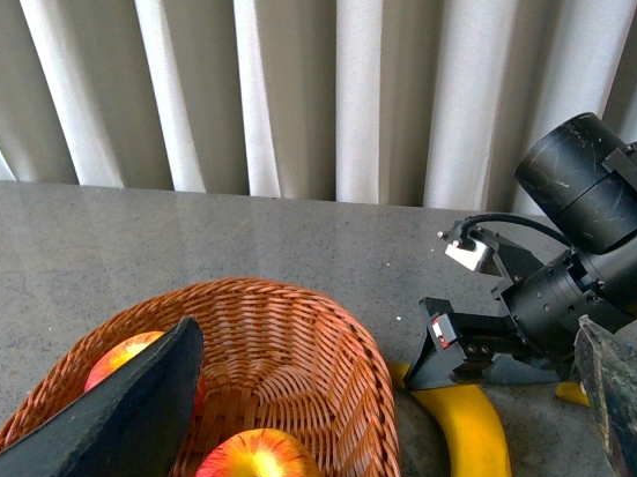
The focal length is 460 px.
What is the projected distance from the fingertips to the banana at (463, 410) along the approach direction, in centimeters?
Approx. 14.7cm.
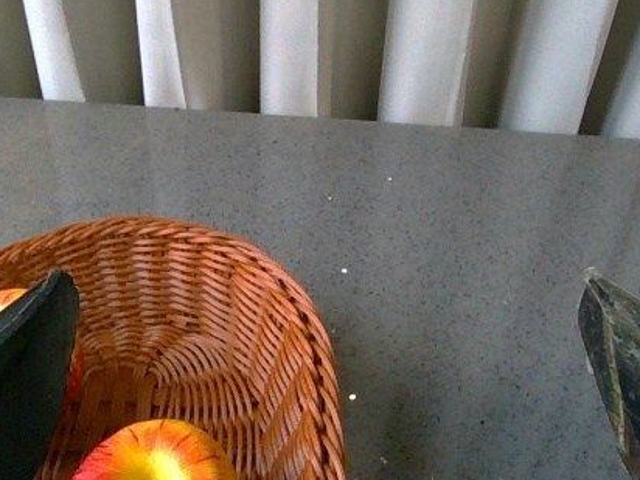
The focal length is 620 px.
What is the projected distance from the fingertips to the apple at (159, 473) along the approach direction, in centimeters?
Approx. 7.5cm.
